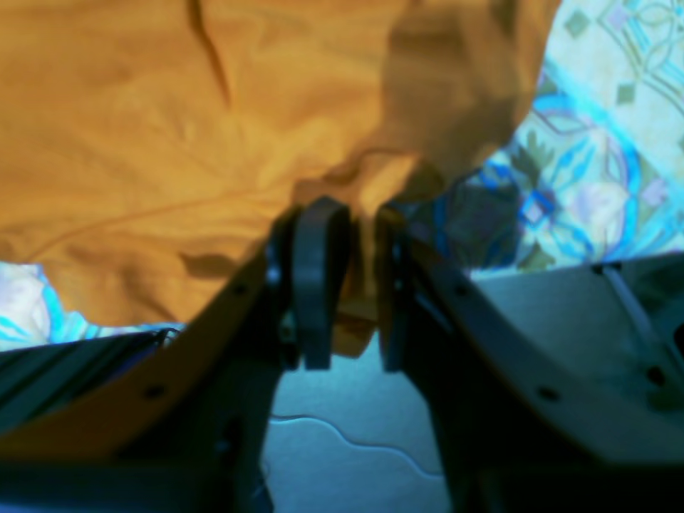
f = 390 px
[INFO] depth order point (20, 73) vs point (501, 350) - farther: point (20, 73)
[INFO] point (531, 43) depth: 14 cm
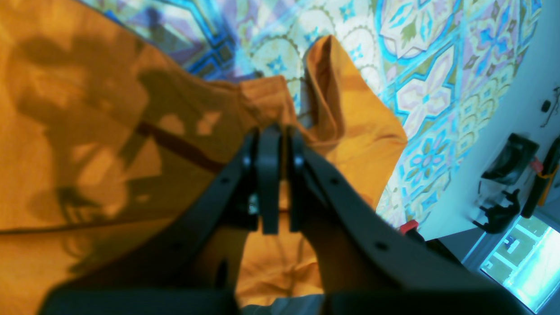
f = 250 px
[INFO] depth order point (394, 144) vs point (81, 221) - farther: point (394, 144)
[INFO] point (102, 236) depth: 13 cm
